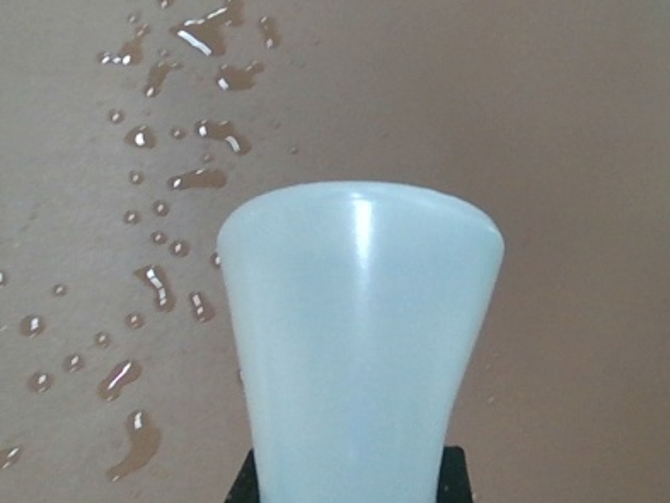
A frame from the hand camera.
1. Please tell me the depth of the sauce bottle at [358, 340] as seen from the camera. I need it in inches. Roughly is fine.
about 5 inches
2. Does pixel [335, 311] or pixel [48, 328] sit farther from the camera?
pixel [48, 328]
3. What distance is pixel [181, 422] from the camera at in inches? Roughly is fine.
about 14 inches
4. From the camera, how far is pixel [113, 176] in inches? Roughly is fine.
about 15 inches
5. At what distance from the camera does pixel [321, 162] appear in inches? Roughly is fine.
about 16 inches
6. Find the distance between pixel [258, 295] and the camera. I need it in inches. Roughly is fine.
about 5 inches
